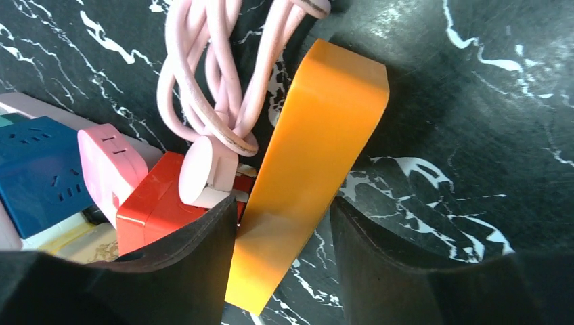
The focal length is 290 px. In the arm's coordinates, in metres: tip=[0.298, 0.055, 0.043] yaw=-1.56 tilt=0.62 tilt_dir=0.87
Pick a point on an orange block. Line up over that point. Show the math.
Orange block: pixel (338, 96)
Where the gripper would land: (283, 203)
Error right in the picture ~ 0.029 m
Error up in the picture ~ 0.061 m
Picture right, in the arm's axes = (cos(yaw), sin(yaw)) = (cos(-1.56), sin(-1.56)) = (0.011, -1.000)
Picture up, in the arm's axes = (-sin(yaw), cos(yaw)) = (1.000, 0.011)
Move = error right * picture right + error up * picture up = 0.029 * (0.011, -1.000) + 0.061 * (1.000, 0.011) = (0.061, -0.028) m
Target = tip + move = (0.298, 0.055) + (0.061, -0.028) = (0.359, 0.027) m
Distance to move = sqrt(0.061**2 + (-0.028)**2) = 0.067 m
Lined up already (within 0.02 m)? 0.067 >= 0.02, so no
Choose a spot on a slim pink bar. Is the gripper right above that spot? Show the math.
Slim pink bar: pixel (17, 103)
Where the gripper would land: (283, 203)
Error right in the picture ~ -0.281 m
Error up in the picture ~ 0.013 m
Picture right, in the arm's axes = (cos(yaw), sin(yaw)) = (cos(-1.56), sin(-1.56)) = (0.011, -1.000)
Picture up, in the arm's axes = (-sin(yaw), cos(yaw)) = (1.000, 0.011)
Move = error right * picture right + error up * picture up = -0.281 * (0.011, -1.000) + 0.013 * (1.000, 0.011) = (0.010, 0.281) m
Target = tip + move = (0.298, 0.055) + (0.010, 0.281) = (0.308, 0.336) m
Distance to move = sqrt(0.010**2 + 0.281**2) = 0.281 m
Lined up (within 0.02 m)? 0.281 >= 0.02, so no
